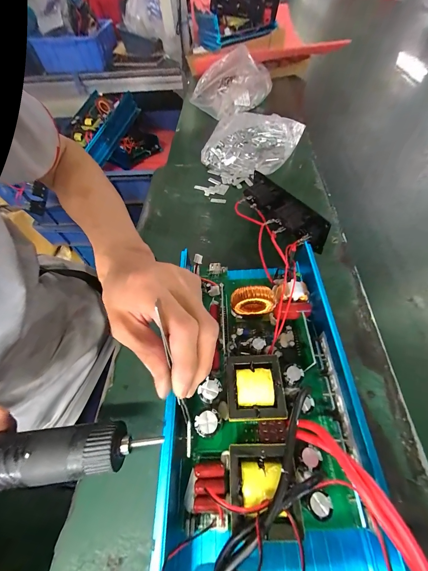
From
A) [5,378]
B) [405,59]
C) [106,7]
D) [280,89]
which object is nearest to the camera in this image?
[5,378]

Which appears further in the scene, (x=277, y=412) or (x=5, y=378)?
(x=5, y=378)

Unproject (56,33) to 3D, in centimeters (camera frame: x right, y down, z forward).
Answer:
(-46.1, -73.9, 66.4)

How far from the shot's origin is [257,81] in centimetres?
46.5

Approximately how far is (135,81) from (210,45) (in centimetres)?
33.1

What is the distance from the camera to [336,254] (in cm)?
29.2

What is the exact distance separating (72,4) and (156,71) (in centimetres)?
25.1

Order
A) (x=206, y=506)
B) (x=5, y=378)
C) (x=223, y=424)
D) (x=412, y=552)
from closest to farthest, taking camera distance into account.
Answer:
1. (x=412, y=552)
2. (x=206, y=506)
3. (x=223, y=424)
4. (x=5, y=378)

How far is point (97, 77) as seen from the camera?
728mm

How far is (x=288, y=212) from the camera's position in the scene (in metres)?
0.275

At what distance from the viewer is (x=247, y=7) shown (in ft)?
1.539

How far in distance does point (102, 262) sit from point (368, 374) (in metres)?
0.277

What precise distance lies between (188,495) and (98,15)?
1300 mm

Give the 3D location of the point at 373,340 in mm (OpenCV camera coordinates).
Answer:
(165, 56, 238)

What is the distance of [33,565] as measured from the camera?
0.727m

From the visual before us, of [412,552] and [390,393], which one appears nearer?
[412,552]

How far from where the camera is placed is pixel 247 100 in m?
0.508

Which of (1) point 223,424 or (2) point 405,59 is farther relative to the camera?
(2) point 405,59

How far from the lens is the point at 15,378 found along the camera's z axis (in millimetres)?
301

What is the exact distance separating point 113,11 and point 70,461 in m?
1.320

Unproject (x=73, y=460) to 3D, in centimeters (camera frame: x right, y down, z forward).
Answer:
(-10.1, 12.5, 17.6)

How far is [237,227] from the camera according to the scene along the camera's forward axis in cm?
35.0

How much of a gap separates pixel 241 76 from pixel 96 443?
0.672 metres
